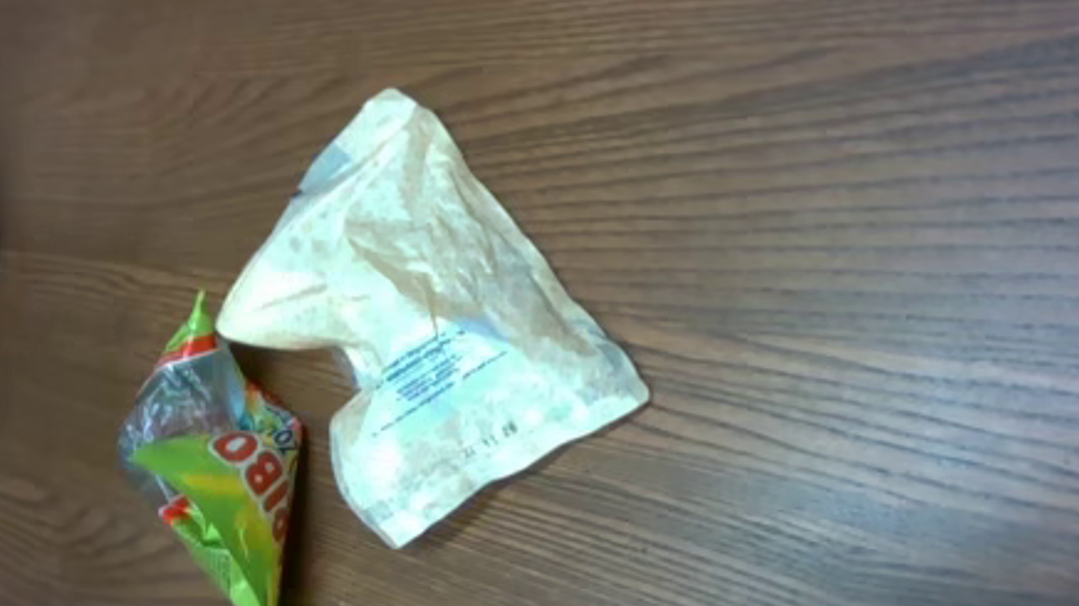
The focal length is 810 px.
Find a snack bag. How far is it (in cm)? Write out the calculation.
Position in the image: (209, 436)
Opposite edges: (173, 528), (300, 433)
Span in the image = sqrt((300 - 173)^2 + (528 - 433)^2) = 159 px
Real span ≈ 8.3 cm
Distance = focal length * real span / span in the image = 810 * 8.3 / 159 = 42.3 cm
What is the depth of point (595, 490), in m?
0.35
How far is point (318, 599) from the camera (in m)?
0.41
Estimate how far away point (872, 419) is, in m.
0.29
